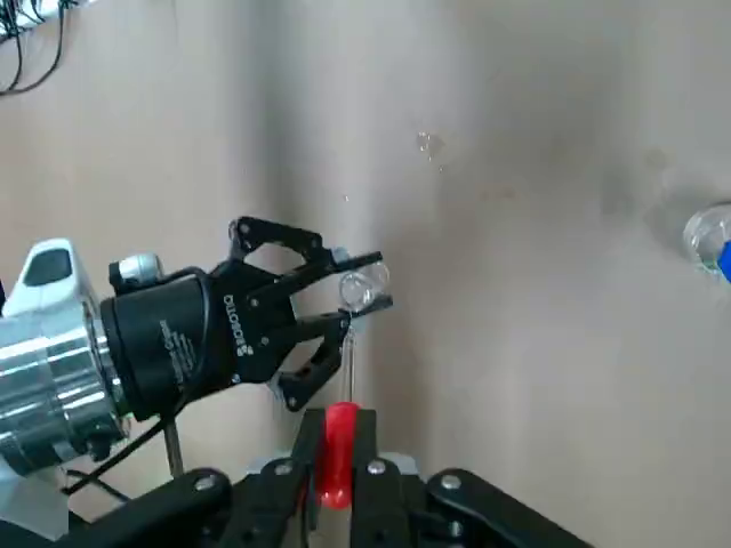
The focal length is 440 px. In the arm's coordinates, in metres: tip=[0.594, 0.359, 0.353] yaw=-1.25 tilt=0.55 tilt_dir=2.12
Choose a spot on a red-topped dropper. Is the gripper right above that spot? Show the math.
Red-topped dropper: at (337, 462)
Where the gripper would land: (538, 260)
Error right in the image ≈ 0.012 m (measured in the arm's xy plane; from this camera angle, the point appears left of the landing spot)
Error up in the image ≈ 0.003 m
Image right, in the arm's axes = (cos(yaw), sin(yaw)) = (cos(-1.25), sin(-1.25)) = (0.315, -0.949)
Image up, in the arm's axes = (-sin(yaw), cos(yaw)) = (0.949, 0.315)
Move = error right × image right + error up × image up = 0.012 × (0.315, -0.949) + 0.003 × (0.949, 0.315) = (0.007, -0.010) m
New position = tip + move = (0.594, 0.359) + (0.007, -0.010) = (0.601, 0.349) m
Length of the move = √(0.007² + (-0.010)²) = 0.012 m
Lined up (within 0.02 m)? 0.012 < 0.02, so yes
